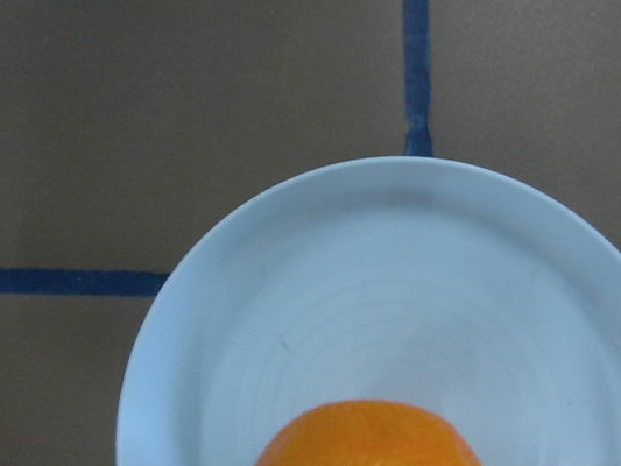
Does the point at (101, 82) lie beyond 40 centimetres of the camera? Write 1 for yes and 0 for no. 0
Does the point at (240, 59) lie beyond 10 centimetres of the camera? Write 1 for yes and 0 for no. 1
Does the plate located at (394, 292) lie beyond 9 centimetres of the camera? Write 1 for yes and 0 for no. 1
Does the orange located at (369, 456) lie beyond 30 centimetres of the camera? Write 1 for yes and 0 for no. 0
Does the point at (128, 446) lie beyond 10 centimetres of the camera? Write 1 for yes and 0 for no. 1
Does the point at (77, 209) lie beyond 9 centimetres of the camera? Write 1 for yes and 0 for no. 1
